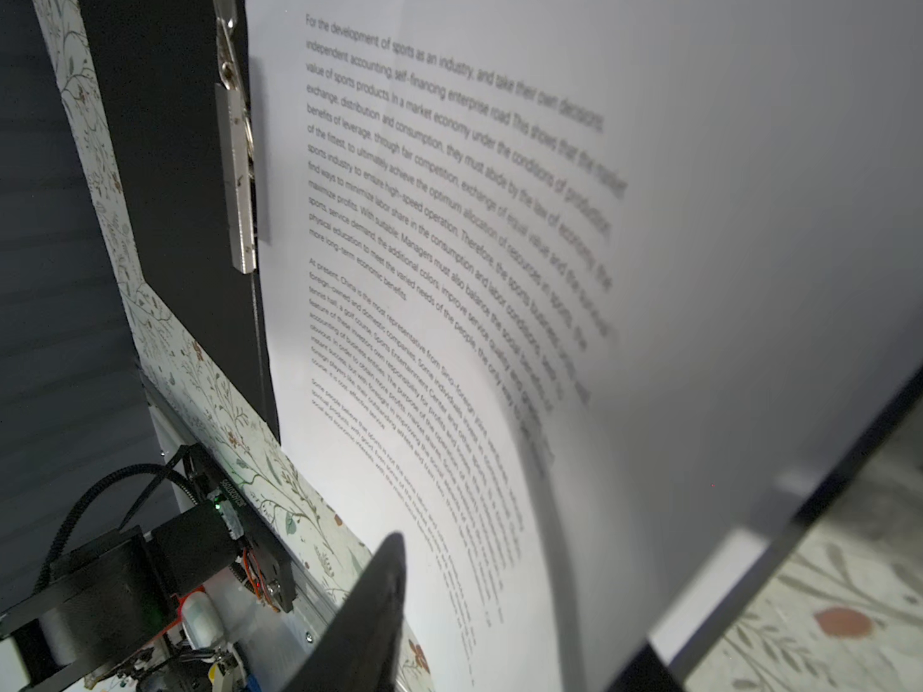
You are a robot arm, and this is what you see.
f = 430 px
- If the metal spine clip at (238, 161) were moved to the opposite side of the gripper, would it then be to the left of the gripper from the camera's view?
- No
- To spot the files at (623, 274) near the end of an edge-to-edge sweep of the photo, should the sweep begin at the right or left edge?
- Left
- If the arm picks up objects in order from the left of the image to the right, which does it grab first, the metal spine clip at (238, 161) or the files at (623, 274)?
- The metal spine clip
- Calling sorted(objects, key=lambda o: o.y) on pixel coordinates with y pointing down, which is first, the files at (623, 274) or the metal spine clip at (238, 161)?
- The metal spine clip
